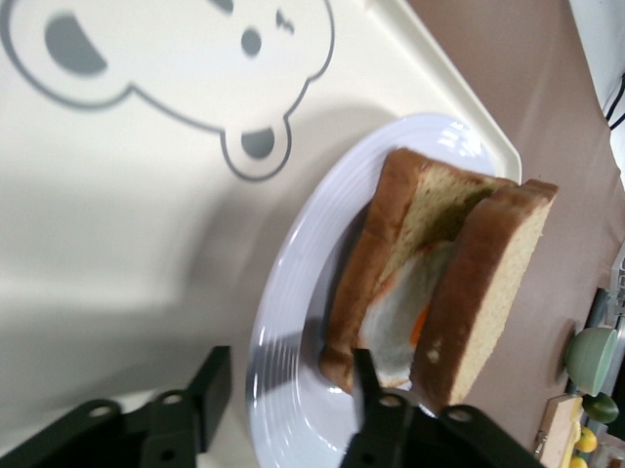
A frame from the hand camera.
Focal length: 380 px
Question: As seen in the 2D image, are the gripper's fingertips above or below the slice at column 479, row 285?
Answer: below

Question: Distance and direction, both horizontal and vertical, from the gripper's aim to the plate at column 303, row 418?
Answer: right 0.4 centimeters; down 3.3 centimeters

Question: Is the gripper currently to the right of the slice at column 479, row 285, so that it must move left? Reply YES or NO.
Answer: NO

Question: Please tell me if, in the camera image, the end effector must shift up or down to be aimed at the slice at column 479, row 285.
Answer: up

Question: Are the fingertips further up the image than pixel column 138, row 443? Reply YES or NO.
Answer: YES

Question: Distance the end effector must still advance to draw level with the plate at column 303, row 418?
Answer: 2.6 centimeters

